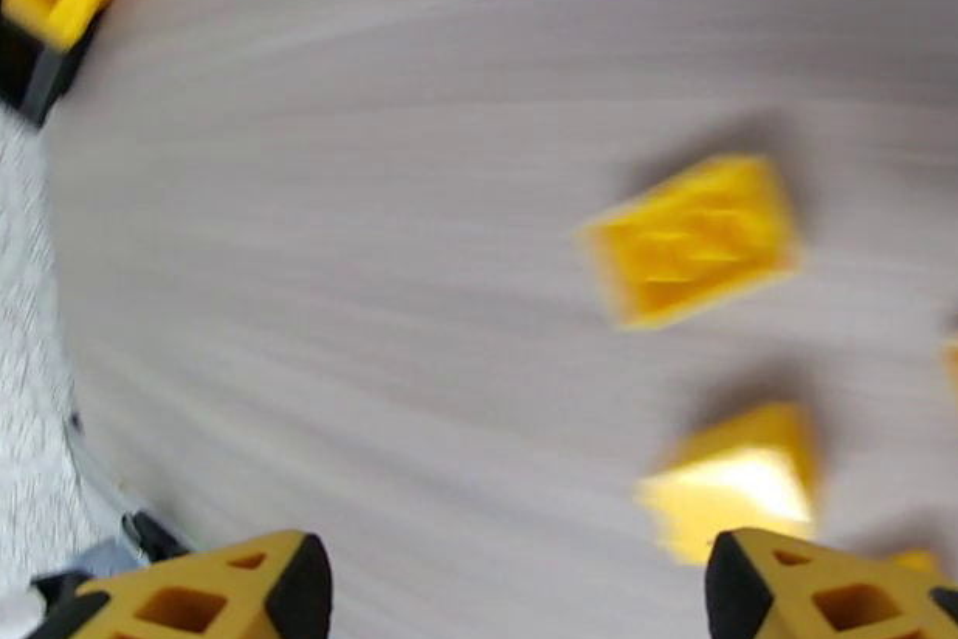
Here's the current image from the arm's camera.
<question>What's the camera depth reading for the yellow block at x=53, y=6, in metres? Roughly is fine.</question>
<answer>0.33 meters.</answer>
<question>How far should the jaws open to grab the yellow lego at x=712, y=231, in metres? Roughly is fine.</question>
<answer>0.03 meters.</answer>
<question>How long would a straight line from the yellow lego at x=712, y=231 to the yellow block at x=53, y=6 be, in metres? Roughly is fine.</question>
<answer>0.43 meters.</answer>
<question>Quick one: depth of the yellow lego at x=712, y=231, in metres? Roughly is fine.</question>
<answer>0.17 meters.</answer>
